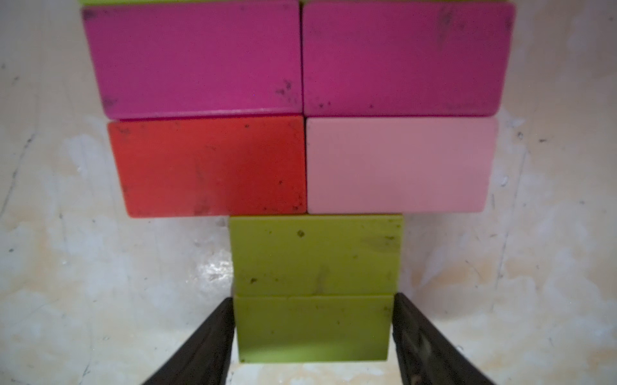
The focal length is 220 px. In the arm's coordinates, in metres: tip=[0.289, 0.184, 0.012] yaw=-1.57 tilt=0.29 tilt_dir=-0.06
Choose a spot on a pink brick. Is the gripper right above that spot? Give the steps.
Pink brick: pixel (384, 165)
Spot straight below the gripper: (311, 312)
Error right in the picture ≈ 0.024 m
Error up in the picture ≈ 0.062 m
Picture right, in the arm's axes = (cos(yaw), sin(yaw)) = (cos(-1.57), sin(-1.57)) = (0.001, -1.000)
Picture up, in the arm's axes = (-sin(yaw), cos(yaw)) = (1.000, 0.001)
Move = error right · picture right + error up · picture up = 0.024 · (0.001, -1.000) + 0.062 · (1.000, 0.001) = (0.062, -0.024) m
New position = tip + move = (0.289, 0.184) + (0.062, -0.024) = (0.351, 0.160) m
Length of the move = √(0.062² + (-0.024)²) = 0.066 m
Lined up (within 0.02 m)? 0.066 ≥ 0.02, so no
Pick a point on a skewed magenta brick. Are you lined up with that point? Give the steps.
Skewed magenta brick: pixel (401, 58)
Spot straight below the gripper: (311, 312)
Error right in the picture ≈ 0.026 m
Error up in the picture ≈ 0.091 m
Picture right, in the arm's axes = (cos(yaw), sin(yaw)) = (cos(-1.57), sin(-1.57)) = (0.001, -1.000)
Picture up, in the arm's axes = (-sin(yaw), cos(yaw)) = (1.000, 0.001)
Move = error right · picture right + error up · picture up = 0.026 · (0.001, -1.000) + 0.091 · (1.000, 0.001) = (0.091, -0.026) m
New position = tip + move = (0.289, 0.184) + (0.091, -0.026) = (0.380, 0.158) m
Length of the move = √(0.091² + (-0.026)²) = 0.095 m
Lined up (within 0.02 m)? 0.095 ≥ 0.02, so no
